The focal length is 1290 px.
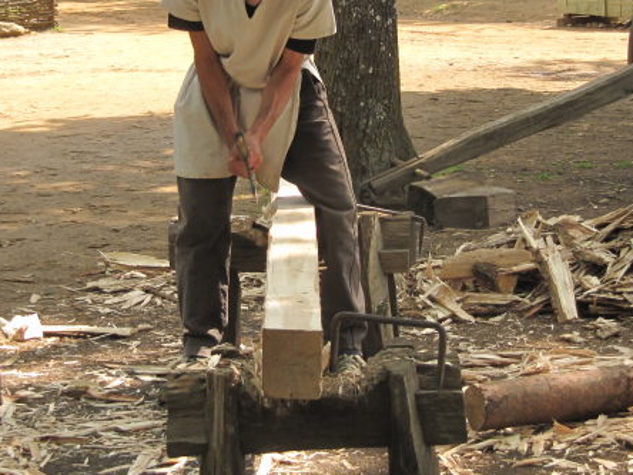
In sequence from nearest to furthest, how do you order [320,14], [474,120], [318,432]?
[318,432] < [320,14] < [474,120]

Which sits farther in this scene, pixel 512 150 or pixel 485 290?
pixel 512 150

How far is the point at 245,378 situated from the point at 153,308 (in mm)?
2984

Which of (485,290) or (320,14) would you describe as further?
(485,290)

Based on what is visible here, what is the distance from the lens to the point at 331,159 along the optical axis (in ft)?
14.9

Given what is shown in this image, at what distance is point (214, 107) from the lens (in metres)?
4.46

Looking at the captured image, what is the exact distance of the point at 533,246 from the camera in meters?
6.30

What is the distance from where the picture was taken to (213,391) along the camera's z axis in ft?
11.0

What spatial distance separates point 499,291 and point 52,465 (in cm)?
260

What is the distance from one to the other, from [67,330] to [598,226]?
8.85 ft

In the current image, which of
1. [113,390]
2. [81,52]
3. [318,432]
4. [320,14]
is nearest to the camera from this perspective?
[318,432]

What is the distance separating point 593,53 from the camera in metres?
16.0

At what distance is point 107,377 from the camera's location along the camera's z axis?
17.4ft

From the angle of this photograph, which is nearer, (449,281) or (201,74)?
(201,74)

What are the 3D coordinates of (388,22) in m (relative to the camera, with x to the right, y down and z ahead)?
(0.44, -1.31, 7.89)

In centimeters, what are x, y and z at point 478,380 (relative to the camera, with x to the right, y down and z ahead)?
(61, 53, 489)

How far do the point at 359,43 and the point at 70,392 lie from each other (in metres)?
3.55

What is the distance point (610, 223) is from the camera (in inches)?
258

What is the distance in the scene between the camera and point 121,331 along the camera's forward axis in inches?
235

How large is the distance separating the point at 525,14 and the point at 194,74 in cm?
1759

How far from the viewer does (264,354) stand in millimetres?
3171

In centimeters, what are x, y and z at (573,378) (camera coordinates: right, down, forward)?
(88, 48, 447)

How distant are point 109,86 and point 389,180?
7809 millimetres
